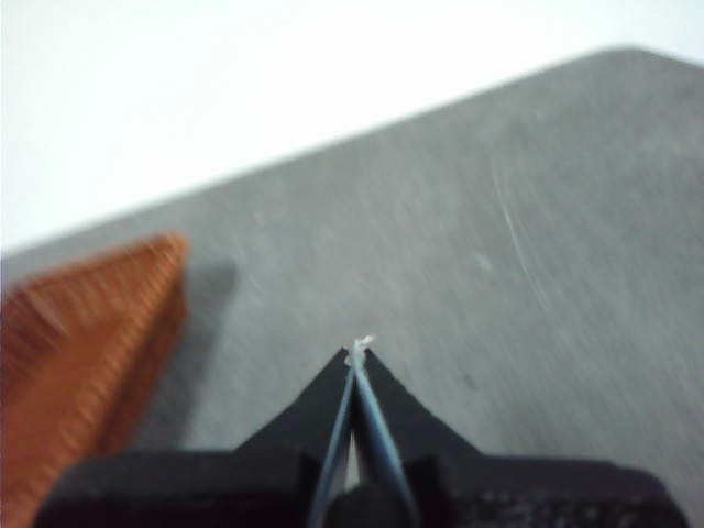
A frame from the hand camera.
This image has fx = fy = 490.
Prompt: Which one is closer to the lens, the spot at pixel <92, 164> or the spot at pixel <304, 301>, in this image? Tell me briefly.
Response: It looks like the spot at pixel <304, 301> is nearer.

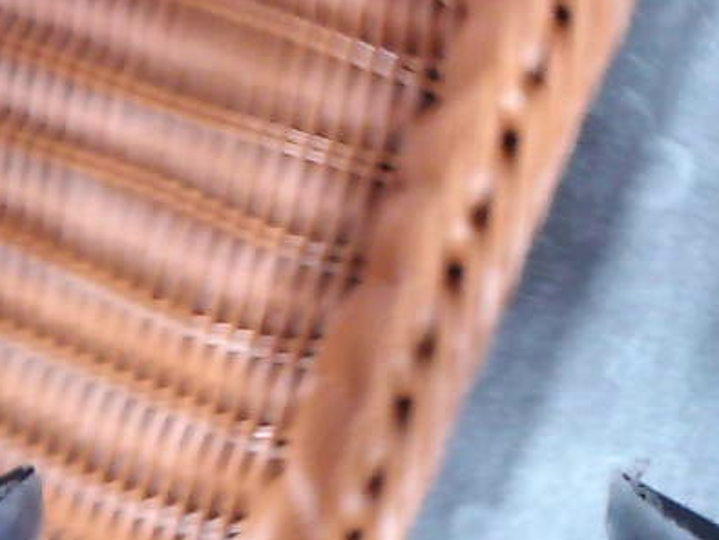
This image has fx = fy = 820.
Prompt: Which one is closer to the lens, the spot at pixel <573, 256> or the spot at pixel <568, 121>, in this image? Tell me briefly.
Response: It looks like the spot at pixel <568, 121> is nearer.

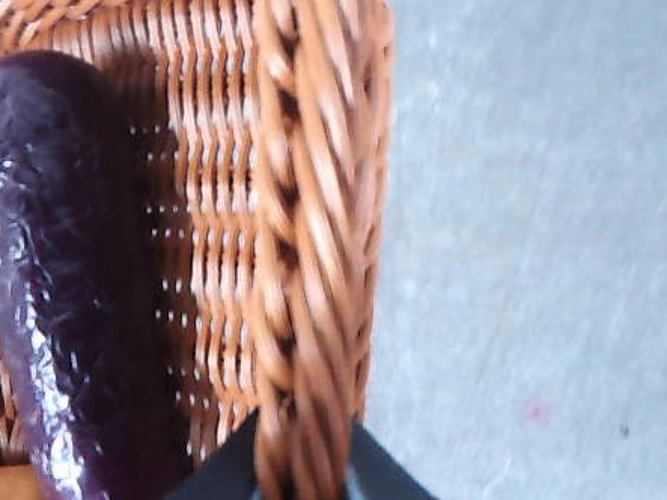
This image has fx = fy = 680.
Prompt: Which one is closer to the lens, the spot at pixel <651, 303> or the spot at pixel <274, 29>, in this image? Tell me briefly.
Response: It looks like the spot at pixel <274, 29> is nearer.

